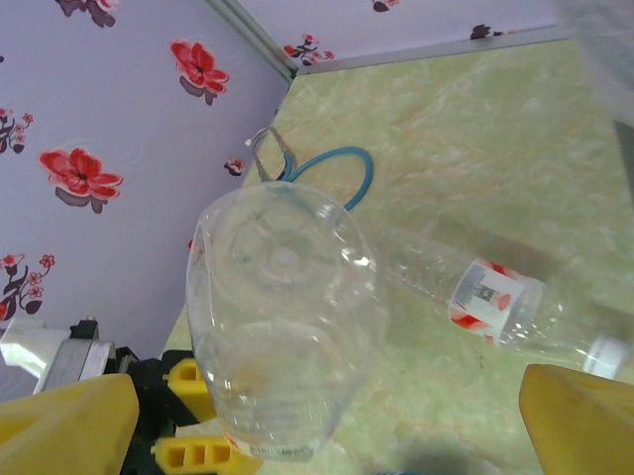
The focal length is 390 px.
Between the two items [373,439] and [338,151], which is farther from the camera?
[338,151]

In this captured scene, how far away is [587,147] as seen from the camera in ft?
1.211

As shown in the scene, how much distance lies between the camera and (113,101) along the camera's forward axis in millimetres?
607

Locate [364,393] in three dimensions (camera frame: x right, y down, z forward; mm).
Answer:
(47, 167, 412)

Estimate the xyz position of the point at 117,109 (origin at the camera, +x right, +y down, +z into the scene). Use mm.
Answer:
(-325, -207, 614)

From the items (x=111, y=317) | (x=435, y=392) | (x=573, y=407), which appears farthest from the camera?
(x=111, y=317)

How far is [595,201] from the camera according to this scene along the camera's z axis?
347mm

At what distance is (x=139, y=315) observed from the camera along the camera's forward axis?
0.708 metres

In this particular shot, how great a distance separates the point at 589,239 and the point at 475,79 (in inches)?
9.91

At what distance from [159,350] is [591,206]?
733mm

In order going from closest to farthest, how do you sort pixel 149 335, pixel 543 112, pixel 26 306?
pixel 543 112, pixel 26 306, pixel 149 335

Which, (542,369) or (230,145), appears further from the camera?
(230,145)

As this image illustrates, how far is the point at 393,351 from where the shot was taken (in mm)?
410

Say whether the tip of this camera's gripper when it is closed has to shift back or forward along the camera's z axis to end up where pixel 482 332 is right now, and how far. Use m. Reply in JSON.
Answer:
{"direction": "forward", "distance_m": 0.224}

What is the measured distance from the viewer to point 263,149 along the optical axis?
0.717 metres

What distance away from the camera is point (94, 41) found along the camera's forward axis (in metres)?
0.573

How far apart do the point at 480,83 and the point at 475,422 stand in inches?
15.17

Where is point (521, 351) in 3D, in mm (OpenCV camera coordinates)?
(178, 100, 338)

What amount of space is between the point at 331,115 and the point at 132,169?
0.347 metres

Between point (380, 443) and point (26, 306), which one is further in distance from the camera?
point (26, 306)

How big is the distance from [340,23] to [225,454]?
62.6 centimetres

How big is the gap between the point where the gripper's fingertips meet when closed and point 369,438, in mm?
345

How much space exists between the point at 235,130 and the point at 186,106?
0.105 m

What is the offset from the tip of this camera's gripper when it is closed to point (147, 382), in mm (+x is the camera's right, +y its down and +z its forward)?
(-105, 50, 137)

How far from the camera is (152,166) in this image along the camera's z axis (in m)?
0.668

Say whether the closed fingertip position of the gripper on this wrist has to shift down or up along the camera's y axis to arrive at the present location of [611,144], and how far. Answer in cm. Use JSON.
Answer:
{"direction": "up", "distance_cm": 12.4}

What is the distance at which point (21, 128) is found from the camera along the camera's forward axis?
53.8 centimetres
